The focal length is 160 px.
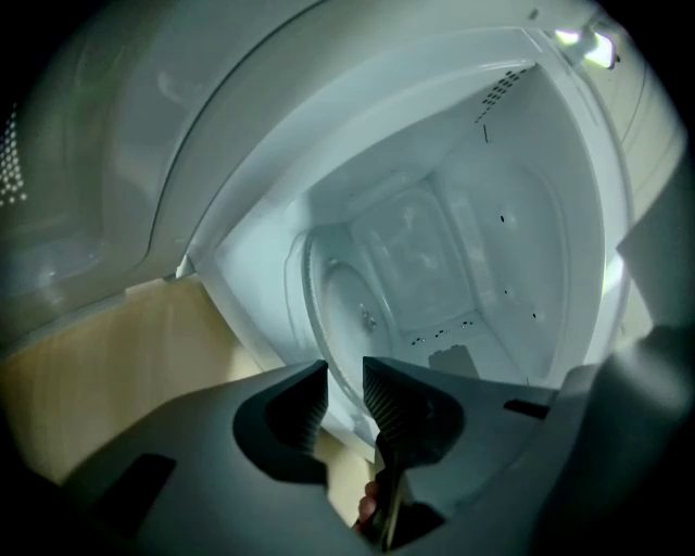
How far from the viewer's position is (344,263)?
214 mm

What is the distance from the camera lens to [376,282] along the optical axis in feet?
1.001

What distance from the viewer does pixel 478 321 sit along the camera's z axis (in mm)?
265

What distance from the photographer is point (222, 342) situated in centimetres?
9.1

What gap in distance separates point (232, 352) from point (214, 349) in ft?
0.045

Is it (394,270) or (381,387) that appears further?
(394,270)

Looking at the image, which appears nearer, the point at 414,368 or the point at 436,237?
the point at 414,368

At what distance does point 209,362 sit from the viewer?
7.8 centimetres

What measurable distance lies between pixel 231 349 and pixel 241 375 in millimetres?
20

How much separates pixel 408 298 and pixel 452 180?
21.7 centimetres

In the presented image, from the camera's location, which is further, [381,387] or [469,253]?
[469,253]

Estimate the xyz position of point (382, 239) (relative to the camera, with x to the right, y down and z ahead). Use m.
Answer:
(0.066, -0.069, 0.285)

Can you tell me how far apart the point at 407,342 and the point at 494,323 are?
172 mm

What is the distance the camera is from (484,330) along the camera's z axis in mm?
239

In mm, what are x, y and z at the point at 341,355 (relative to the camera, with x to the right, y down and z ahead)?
(-4, 69, 138)

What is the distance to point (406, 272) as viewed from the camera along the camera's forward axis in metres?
0.295

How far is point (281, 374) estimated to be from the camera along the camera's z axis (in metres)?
0.073
